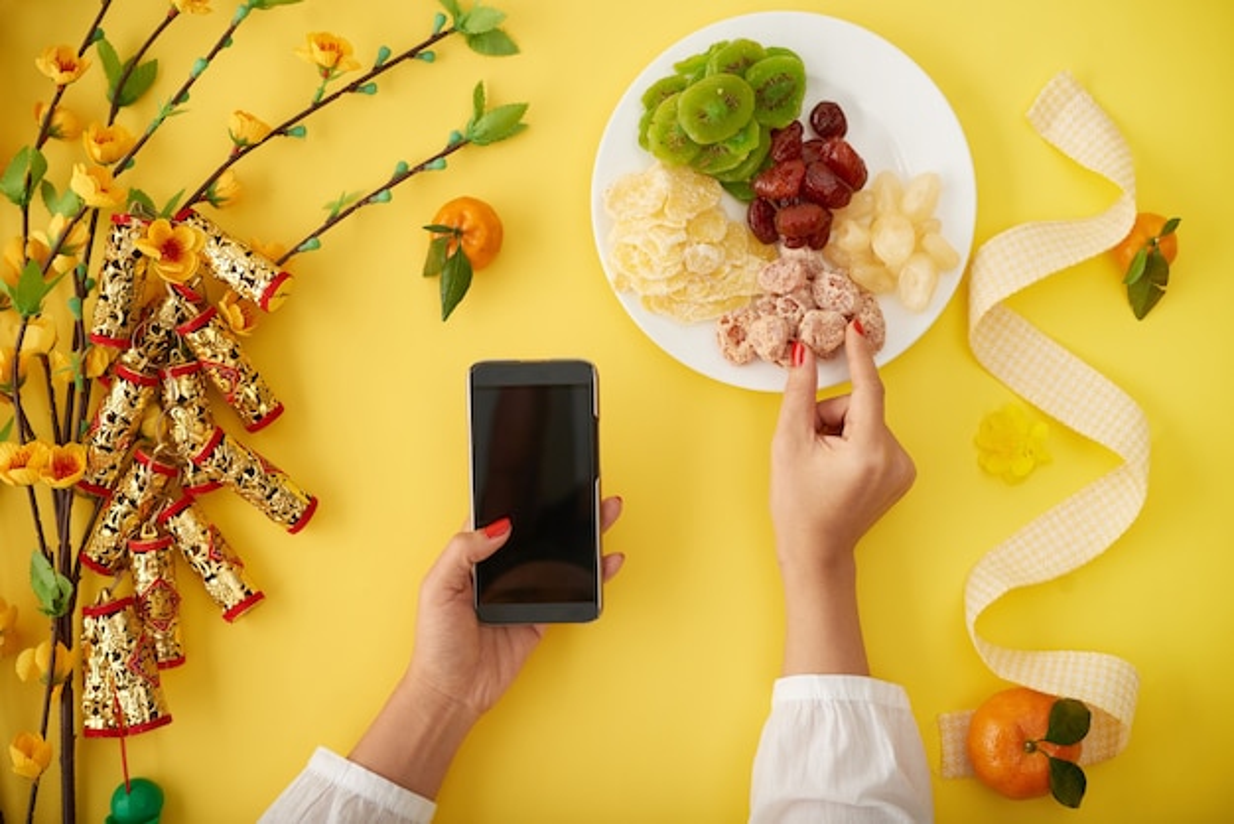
Question: The mandarin orange at pixel (x=1016, y=744): how wide, in metres?
Answer: About 0.064 m.

Question: Quick check: width of the white ceramic plate at pixel (x=876, y=135), in metres?
Answer: Approximately 0.222 m.

Question: In the actual world, the white ceramic plate at pixel (x=876, y=135) is how far from the yellow curled ribbon at pixel (x=1075, y=411), in metres?
Answer: Estimated: 0.202 m.

Question: Any idea how wide the smartphone at pixel (x=537, y=489) is, in metres?
Answer: About 0.071 m, judging by the image.

